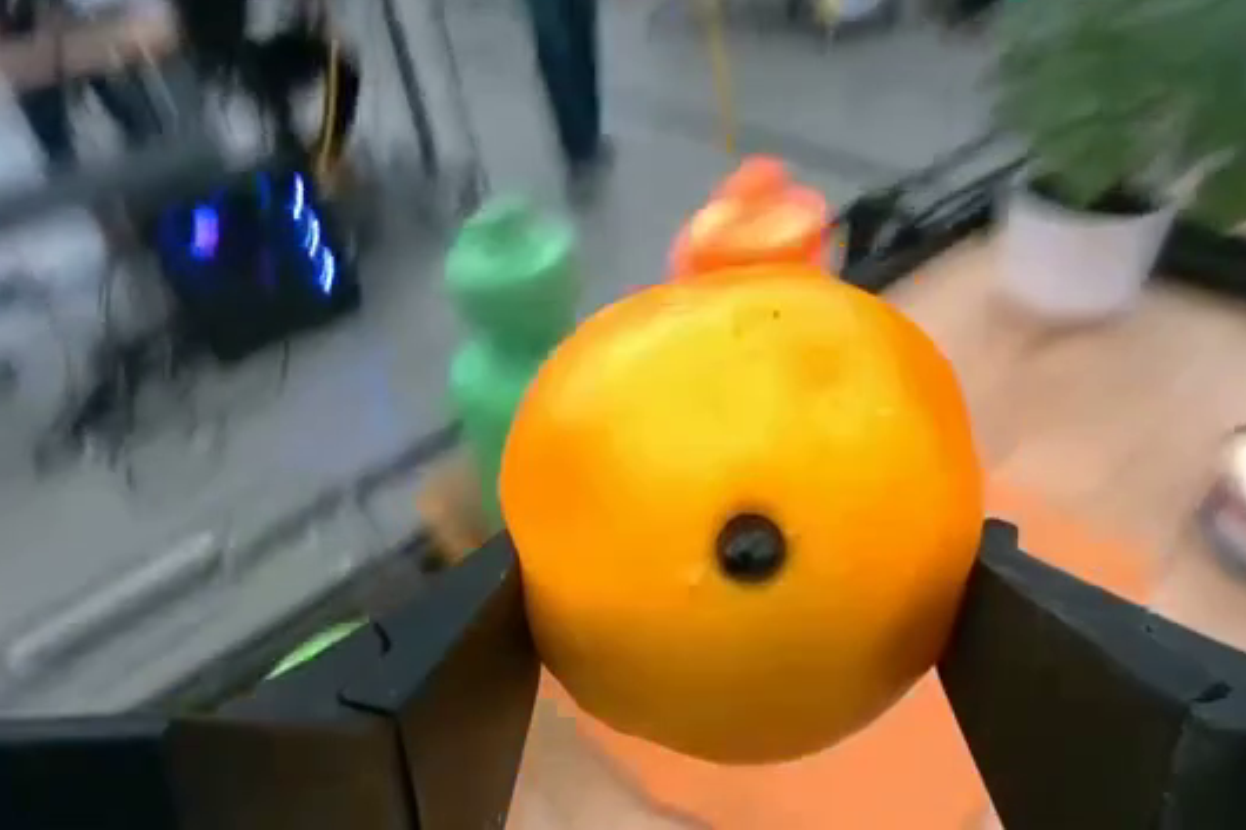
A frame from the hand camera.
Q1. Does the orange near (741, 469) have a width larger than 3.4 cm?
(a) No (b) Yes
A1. b

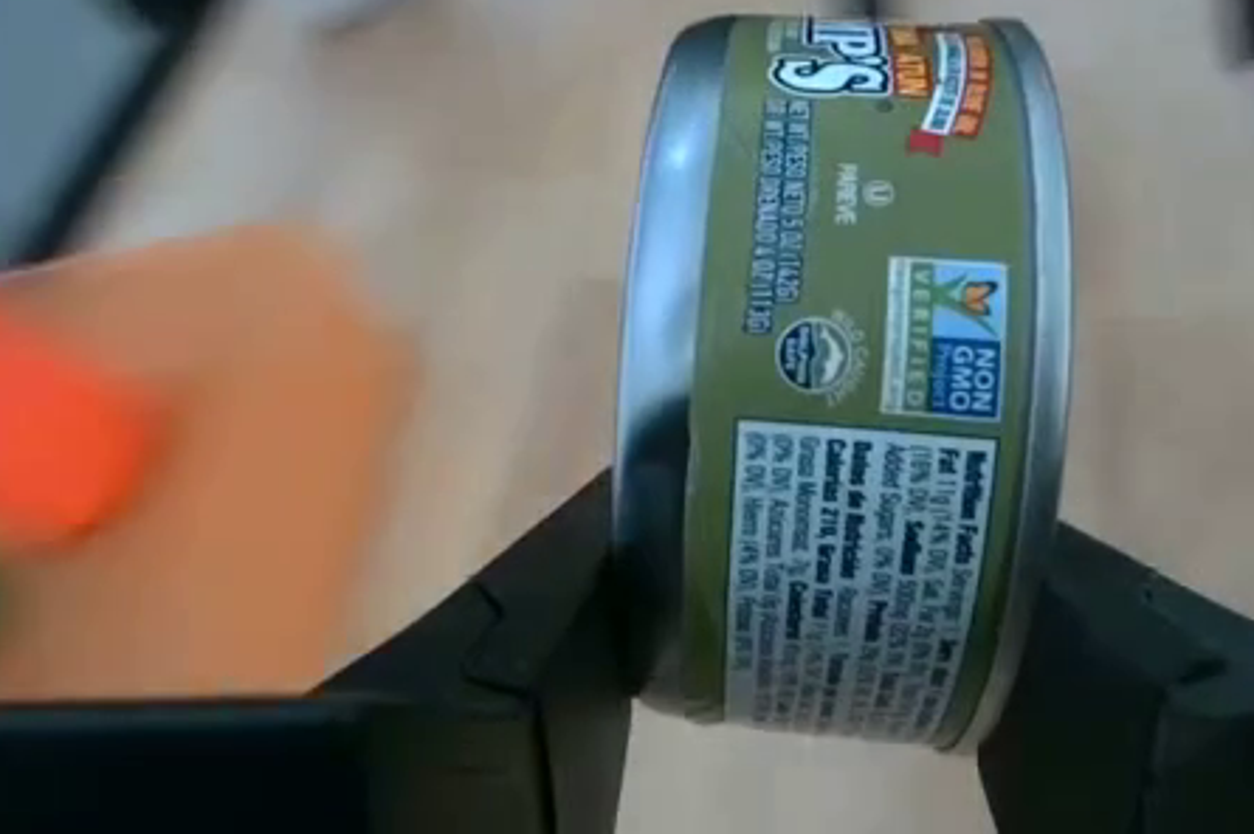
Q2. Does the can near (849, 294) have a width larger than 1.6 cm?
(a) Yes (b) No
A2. a

